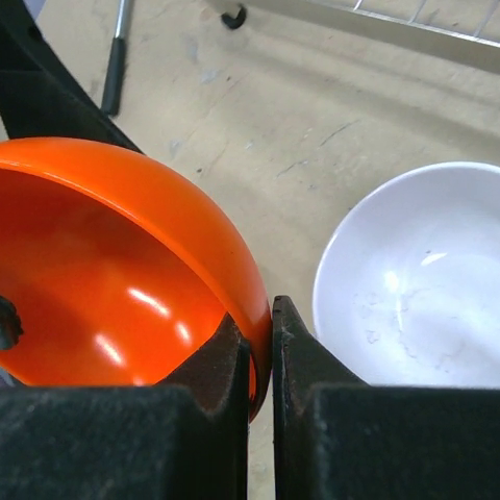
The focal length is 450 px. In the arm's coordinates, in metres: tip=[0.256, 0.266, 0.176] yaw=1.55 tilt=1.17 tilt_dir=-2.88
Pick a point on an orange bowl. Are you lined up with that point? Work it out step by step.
Orange bowl: at (77, 250)
Going straight down, the gripper lands at: (372, 318)
Offset right in the picture ≈ -0.055 m
Offset up in the picture ≈ 0.019 m
Picture right, in the arm's axes = (cos(yaw), sin(yaw)) = (cos(1.55), sin(1.55)) = (0.021, 1.000)
Picture up, in the arm's axes = (-sin(yaw), cos(yaw)) = (-1.000, 0.021)
Move = offset right * picture right + offset up * picture up = -0.055 * (0.021, 1.000) + 0.019 * (-1.000, 0.021) = (-0.020, -0.055) m
Goal = tip + move = (0.256, 0.266) + (-0.020, -0.055) = (0.236, 0.211) m
Length of the move = sqrt((-0.020)^2 + (-0.055)^2) = 0.059 m
Lined up (within 0.02 m)? 0.059 >= 0.02, so no
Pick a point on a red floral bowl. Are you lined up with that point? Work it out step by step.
Red floral bowl: at (453, 277)
Going straight down, the gripper lands at: (372, 318)
Offset right in the picture ≈ 0.039 m
Offset up in the picture ≈ 0.020 m
Picture right, in the arm's axes = (cos(yaw), sin(yaw)) = (cos(1.55), sin(1.55)) = (0.021, 1.000)
Picture up, in the arm's axes = (-sin(yaw), cos(yaw)) = (-1.000, 0.021)
Move = offset right * picture right + offset up * picture up = 0.039 * (0.021, 1.000) + 0.020 * (-1.000, 0.021) = (-0.019, 0.039) m
Goal = tip + move = (0.256, 0.266) + (-0.019, 0.039) = (0.237, 0.305) m
Length of the move = sqrt((-0.019)^2 + 0.039^2) = 0.043 m
Lined up (within 0.02 m)? 0.043 >= 0.02, so no
